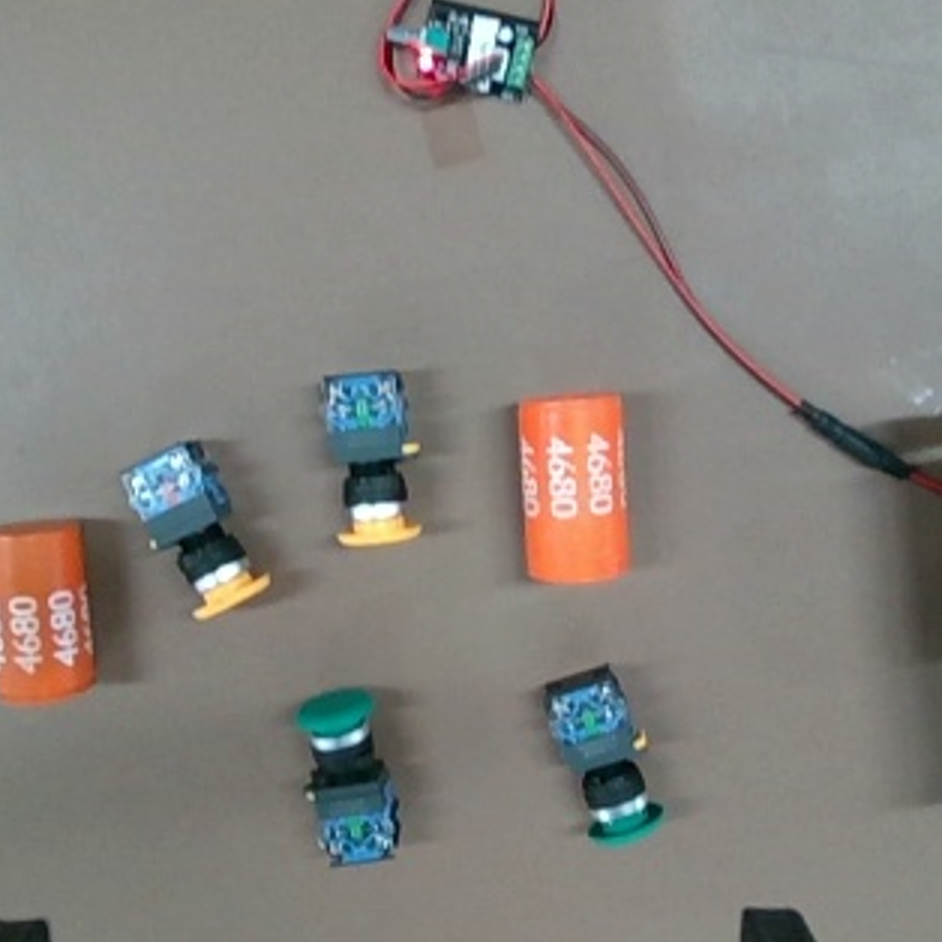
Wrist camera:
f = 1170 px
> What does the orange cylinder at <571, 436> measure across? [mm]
44 millimeters
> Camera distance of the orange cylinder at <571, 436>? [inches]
19.6 inches
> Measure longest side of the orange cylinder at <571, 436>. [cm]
8.0 centimeters
